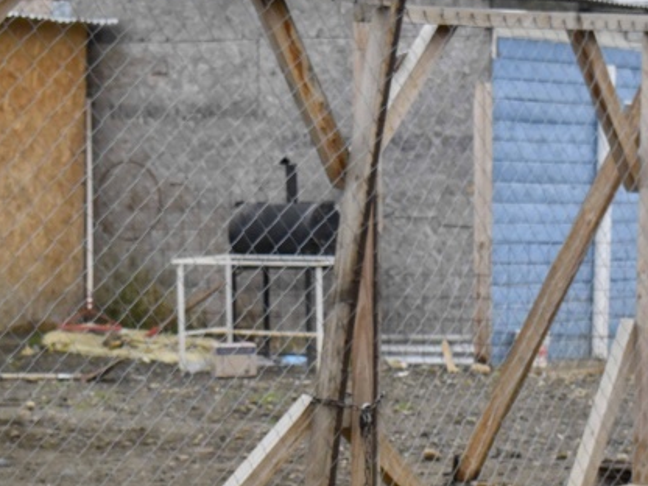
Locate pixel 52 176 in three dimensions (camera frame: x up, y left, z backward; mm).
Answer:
(723, 2965, -15636)

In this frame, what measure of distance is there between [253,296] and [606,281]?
3.69 metres

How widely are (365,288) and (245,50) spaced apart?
9.78 m

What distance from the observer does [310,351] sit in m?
13.2

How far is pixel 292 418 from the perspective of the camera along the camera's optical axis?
17.5 ft

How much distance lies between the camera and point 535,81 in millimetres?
14091

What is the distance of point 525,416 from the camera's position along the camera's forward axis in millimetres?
9938

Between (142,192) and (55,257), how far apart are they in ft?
4.16

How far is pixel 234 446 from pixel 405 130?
5808 millimetres

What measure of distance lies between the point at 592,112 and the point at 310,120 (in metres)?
9.58

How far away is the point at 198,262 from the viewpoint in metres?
11.7

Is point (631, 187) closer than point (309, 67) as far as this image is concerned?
No

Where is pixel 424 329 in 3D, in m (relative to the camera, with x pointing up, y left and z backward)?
(-0.84, -0.98, -13.65)

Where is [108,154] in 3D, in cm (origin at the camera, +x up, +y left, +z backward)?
(98, 239, -1586)

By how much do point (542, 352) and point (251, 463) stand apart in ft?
26.8

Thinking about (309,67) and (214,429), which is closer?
(309,67)

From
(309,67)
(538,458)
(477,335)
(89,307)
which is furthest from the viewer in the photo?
(89,307)

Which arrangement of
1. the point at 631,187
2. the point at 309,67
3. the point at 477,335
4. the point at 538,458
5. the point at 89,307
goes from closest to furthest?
the point at 309,67
the point at 631,187
the point at 538,458
the point at 477,335
the point at 89,307

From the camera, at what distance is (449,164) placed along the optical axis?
46.0ft

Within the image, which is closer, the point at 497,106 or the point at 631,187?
the point at 631,187

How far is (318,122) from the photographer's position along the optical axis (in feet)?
17.2

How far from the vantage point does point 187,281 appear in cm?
1538

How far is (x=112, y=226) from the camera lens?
51.4 feet
